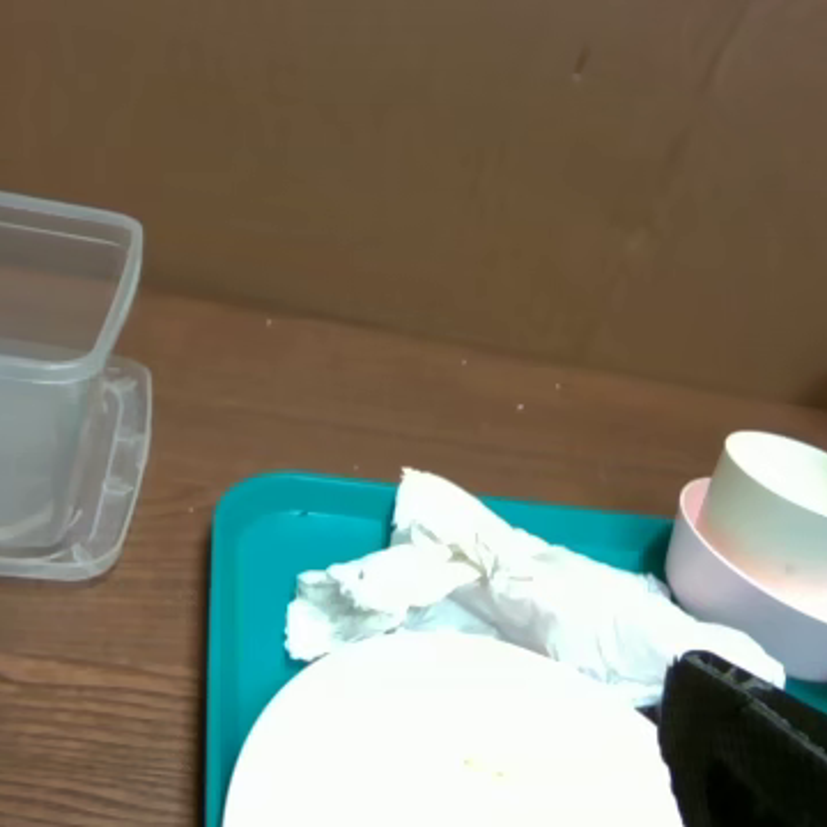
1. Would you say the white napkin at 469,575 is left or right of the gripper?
Right.
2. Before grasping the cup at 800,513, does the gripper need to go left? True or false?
False.
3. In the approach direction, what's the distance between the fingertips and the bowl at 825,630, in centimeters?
18.2 cm.
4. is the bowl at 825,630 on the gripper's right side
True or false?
True.
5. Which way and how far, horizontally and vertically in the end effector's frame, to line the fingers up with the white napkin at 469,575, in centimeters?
7.2 cm right, 14.1 cm down.
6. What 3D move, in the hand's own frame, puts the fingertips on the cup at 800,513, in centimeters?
21.8 cm right, 11.2 cm down, 20.7 cm forward.
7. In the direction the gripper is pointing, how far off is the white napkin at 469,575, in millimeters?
201 mm.
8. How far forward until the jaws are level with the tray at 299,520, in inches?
10.0 in.
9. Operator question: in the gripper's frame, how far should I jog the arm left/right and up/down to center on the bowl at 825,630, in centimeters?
22.9 cm right, 15.7 cm down.
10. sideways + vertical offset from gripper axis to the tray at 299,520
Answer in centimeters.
0.6 cm left, 14.7 cm down.
